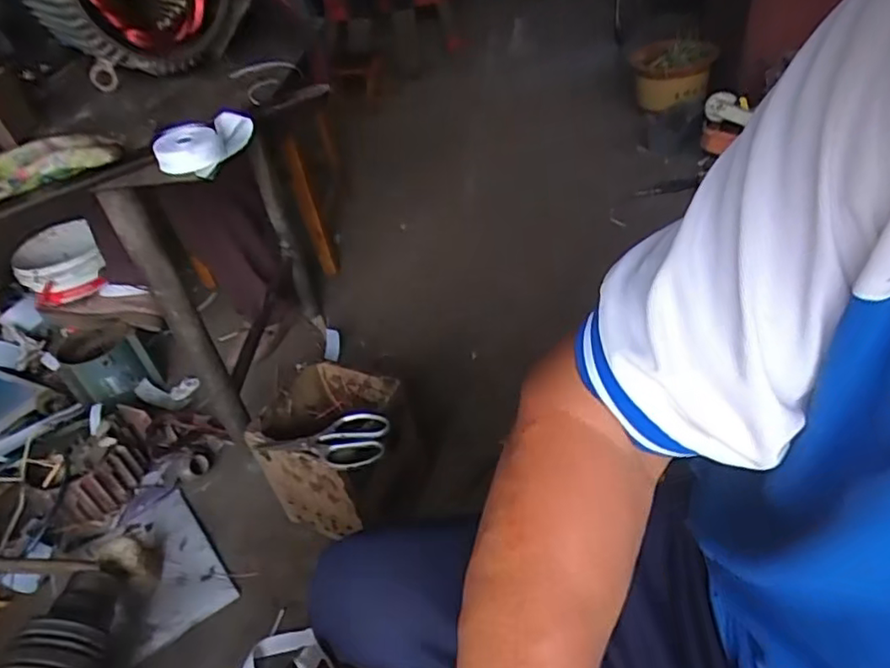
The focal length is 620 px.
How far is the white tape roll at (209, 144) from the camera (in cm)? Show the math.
Endpoints: (154, 157), (255, 126)
Actual size ≈ 13.1 cm
Size in the image = √((255 - 154)² + (157 - 126)²) = 106 px
Depth = focal length × actual size / size in the image = 620 × 13.1 / 106 = 76.6 cm
